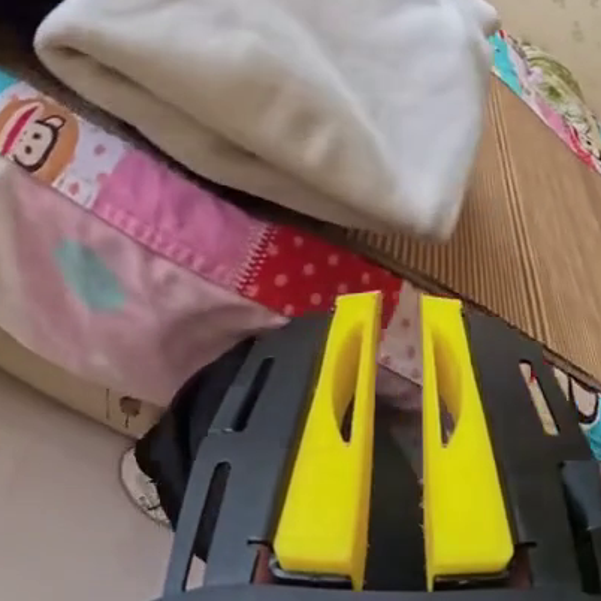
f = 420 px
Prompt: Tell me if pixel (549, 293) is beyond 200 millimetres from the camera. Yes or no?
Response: Yes

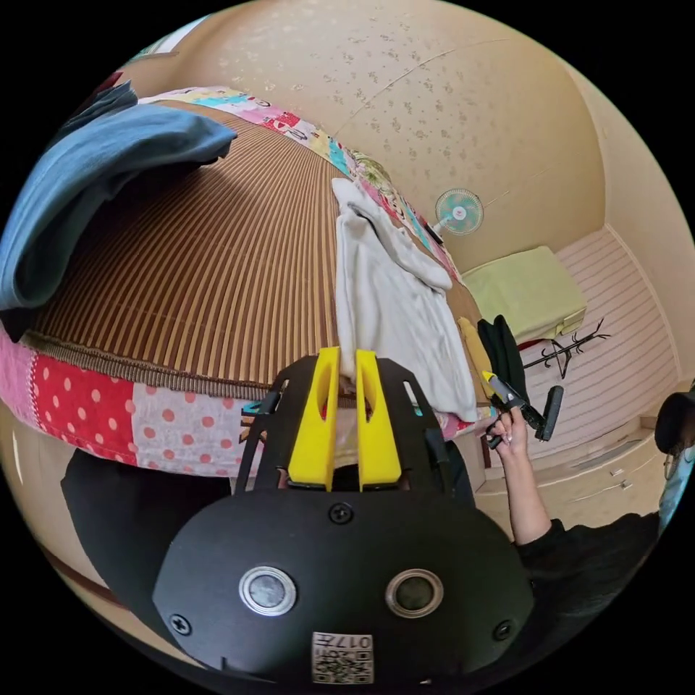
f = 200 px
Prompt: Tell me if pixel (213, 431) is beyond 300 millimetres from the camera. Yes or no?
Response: No

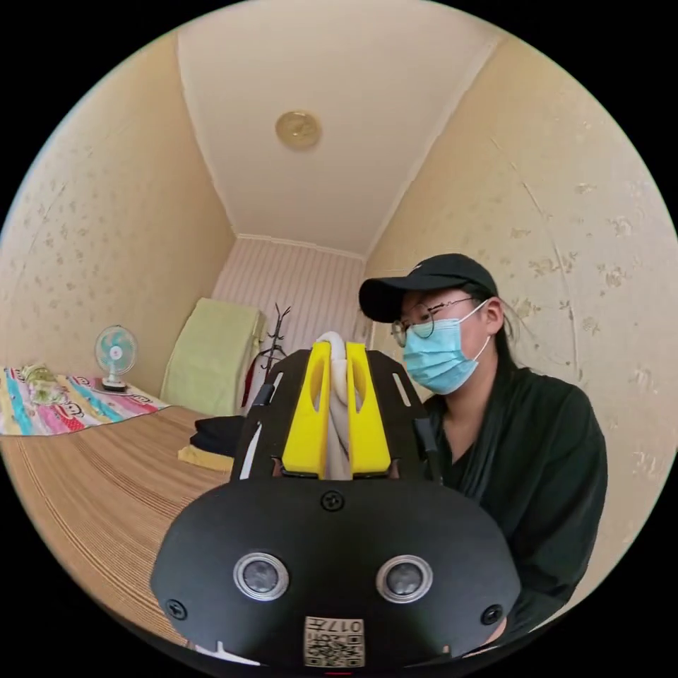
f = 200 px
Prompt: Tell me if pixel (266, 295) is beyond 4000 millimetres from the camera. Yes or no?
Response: No

